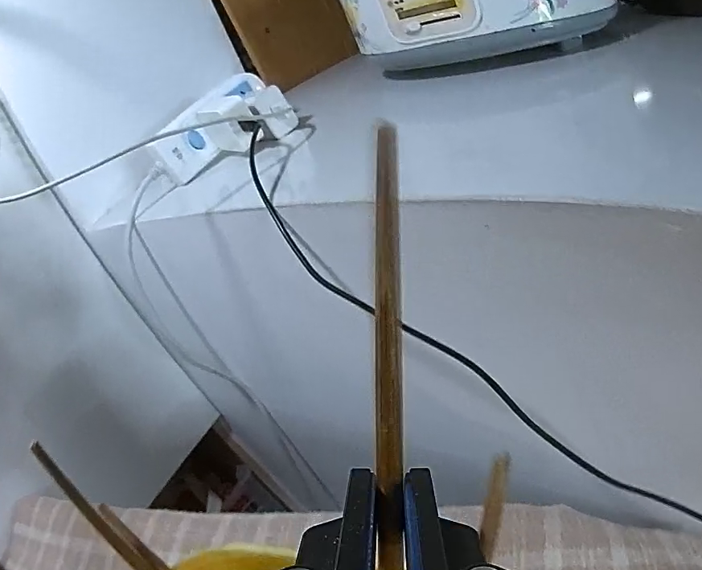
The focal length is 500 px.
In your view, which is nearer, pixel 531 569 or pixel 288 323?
pixel 531 569

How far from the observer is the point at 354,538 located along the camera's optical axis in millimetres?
84

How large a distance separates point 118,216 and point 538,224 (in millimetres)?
412

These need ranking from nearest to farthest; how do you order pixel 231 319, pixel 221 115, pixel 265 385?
1. pixel 221 115
2. pixel 231 319
3. pixel 265 385

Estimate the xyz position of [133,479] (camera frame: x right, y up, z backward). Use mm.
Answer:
(-286, -240, -558)

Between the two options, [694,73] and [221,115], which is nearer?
[694,73]

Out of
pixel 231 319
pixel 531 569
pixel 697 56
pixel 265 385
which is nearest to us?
pixel 531 569

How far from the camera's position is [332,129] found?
370 mm

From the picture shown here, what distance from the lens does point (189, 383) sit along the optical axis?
626 millimetres

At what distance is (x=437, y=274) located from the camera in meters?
0.235

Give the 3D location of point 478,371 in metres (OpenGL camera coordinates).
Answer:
(0.065, -0.043, -0.243)

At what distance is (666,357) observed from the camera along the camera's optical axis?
7.05 inches

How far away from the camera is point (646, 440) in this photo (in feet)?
0.681

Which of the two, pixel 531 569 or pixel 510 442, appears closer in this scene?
pixel 531 569

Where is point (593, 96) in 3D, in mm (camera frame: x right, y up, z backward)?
(139, 116, -252)

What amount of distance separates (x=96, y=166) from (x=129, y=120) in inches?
2.81

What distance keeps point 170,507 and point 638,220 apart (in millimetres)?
683

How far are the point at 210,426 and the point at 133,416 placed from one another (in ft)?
0.410

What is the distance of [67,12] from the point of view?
434mm

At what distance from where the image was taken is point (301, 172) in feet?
1.022

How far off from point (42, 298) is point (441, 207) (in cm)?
45.9

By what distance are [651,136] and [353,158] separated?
169 mm

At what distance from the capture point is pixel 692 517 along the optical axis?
202 mm
